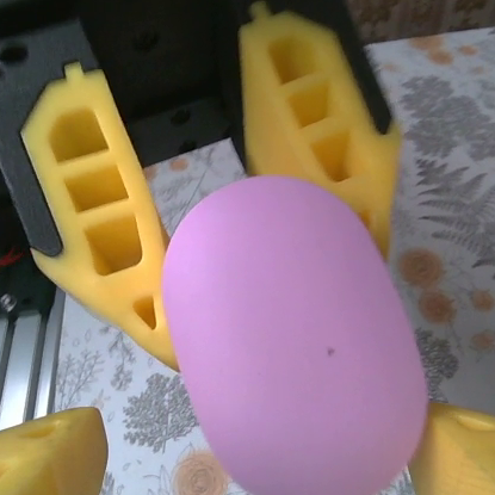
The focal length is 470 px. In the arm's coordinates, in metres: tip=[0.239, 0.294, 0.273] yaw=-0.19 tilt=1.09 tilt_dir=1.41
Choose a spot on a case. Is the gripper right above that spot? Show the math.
Case: pixel (295, 346)
Spot straight below the gripper: (256, 427)
Error right in the picture ≈ 0.007 m
Error up in the picture ≈ 0.003 m
Picture right, in the arm's axes = (cos(yaw), sin(yaw)) = (cos(-0.19), sin(-0.19)) = (0.982, -0.189)
Picture up, in the arm's axes = (-sin(yaw), cos(yaw)) = (0.189, 0.982)
Move = error right × picture right + error up × picture up = 0.007 × (0.982, -0.189) + 0.003 × (0.189, 0.982) = (0.007, 0.002) m
Goal = tip + move = (0.239, 0.294) + (0.007, 0.002) = (0.246, 0.296) m
Distance to move = √(0.007² + 0.002²) = 0.007 m
Lined up (within 0.02 m)? 0.007 < 0.02, so yes
